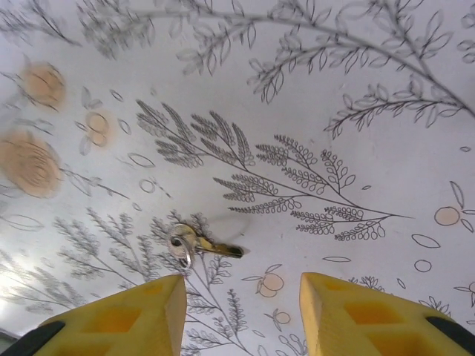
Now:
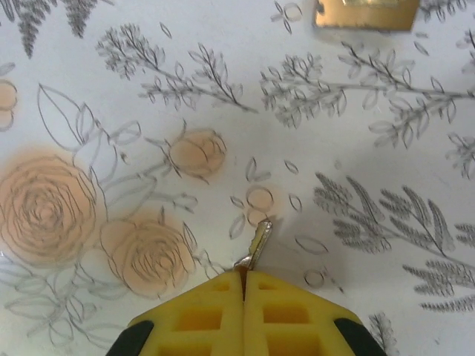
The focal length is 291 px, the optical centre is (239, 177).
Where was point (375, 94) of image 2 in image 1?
[179, 21]
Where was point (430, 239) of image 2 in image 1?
[234, 157]
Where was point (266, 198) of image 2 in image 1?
[102, 122]
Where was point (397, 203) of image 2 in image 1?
[206, 126]
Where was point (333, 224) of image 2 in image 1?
[156, 144]
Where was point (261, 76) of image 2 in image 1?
[78, 8]
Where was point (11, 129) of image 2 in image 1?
out of view
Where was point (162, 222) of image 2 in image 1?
[31, 142]
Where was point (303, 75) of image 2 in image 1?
[114, 4]
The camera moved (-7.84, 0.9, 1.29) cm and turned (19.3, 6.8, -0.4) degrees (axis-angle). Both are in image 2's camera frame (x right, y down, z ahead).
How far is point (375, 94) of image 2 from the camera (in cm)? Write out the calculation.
In image 1: (179, 21)
Lens distortion: small
With the camera's turn undone = (179, 21) rotated by (-19.3, -6.8, 0.4) degrees = (151, 128)
Shift in x = 151 − 375 = -224 px
Pixels from centre = 151 − 239 = -88 px
Depth = (focal length × move right − pixels from centre × move ahead) / shift = (291 × (-7.84) − (-88) × 1.29) / (-224) = (-2281.44 − (-113.52)) / (-224) = -2167.92 / (-224) = 9.7 cm
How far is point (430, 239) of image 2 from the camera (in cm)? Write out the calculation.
In image 1: (234, 157)
Lens distortion: small
With the camera's turn undone = (234, 157) rotated by (-19.3, -6.8, 0.4) degrees = (198, 257)
Shift in x = 198 − 430 = -232 px
Pixels from centre = 198 − 239 = -41 px
Depth = (focal length × move right − pixels from centre × move ahead) / shift = (291 × (-7.84) − (-41) × 1.29) / (-232) = (-2281.44 − (-52.89)) / (-232) = -2228.55 / (-232) = 9.6 cm
